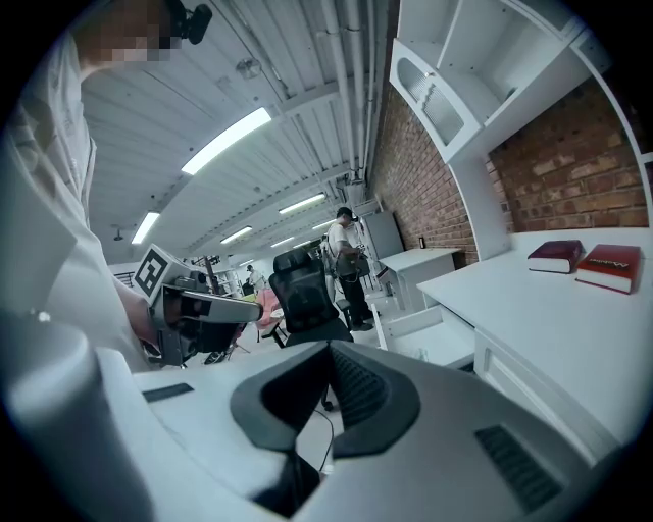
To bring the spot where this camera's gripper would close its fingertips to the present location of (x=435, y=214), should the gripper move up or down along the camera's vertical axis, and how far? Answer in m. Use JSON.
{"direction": "up", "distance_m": 0.527}

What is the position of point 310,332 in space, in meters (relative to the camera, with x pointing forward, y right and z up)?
(1.173, -0.106, -0.561)

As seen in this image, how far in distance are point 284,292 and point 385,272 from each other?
139.5 cm

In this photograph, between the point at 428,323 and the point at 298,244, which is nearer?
the point at 428,323

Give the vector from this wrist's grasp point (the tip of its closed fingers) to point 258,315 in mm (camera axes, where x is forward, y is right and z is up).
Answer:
(77, -76, -14)

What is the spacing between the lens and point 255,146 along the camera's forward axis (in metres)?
1.78

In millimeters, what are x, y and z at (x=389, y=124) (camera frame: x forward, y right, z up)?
(1395, 769, 1630)

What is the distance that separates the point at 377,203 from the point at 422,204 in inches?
71.11

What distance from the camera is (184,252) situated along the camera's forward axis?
3528 mm

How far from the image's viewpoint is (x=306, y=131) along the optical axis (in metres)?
1.84

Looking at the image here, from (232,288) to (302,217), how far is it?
2.61 m

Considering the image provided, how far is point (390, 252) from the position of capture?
2517 mm

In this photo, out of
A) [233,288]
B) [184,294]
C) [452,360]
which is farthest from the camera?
[233,288]

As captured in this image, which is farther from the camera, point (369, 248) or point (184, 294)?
point (369, 248)

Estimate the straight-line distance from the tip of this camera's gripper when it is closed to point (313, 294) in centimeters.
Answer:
117.6

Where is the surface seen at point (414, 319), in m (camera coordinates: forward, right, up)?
(0.620, 0.409, -0.257)

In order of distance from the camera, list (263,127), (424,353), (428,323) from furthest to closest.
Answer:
1. (263,127)
2. (428,323)
3. (424,353)

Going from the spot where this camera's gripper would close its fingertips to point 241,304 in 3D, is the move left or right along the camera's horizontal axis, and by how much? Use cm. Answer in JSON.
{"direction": "left", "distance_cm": 9.5}

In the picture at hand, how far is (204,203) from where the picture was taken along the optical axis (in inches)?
96.26

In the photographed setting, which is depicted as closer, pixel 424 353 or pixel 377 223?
pixel 424 353

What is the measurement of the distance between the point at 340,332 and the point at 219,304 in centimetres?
103.3

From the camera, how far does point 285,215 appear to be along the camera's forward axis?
3926 mm

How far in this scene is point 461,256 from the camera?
1.07 meters

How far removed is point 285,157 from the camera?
225.9 cm

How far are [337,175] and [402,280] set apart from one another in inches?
107.93

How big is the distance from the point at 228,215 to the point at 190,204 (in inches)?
41.42

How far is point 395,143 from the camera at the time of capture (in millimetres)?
1482
